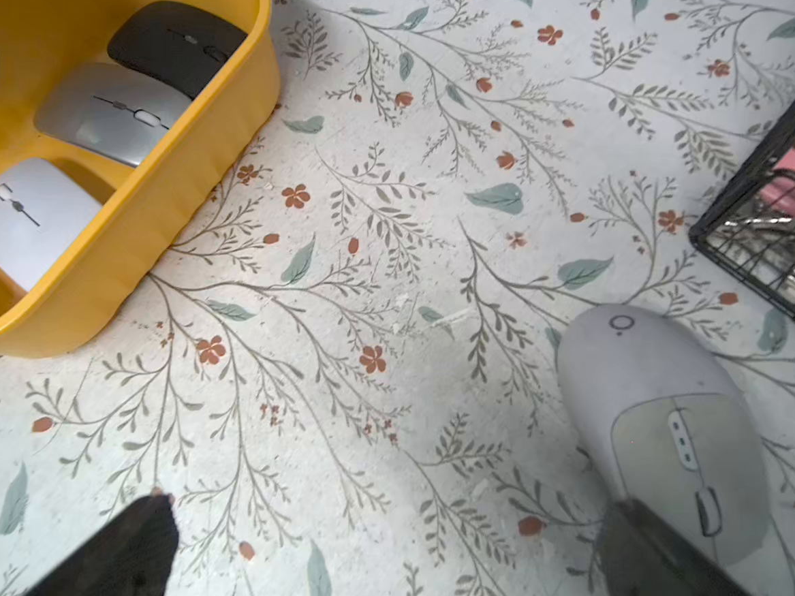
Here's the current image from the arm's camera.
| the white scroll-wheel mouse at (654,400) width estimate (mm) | 64 |
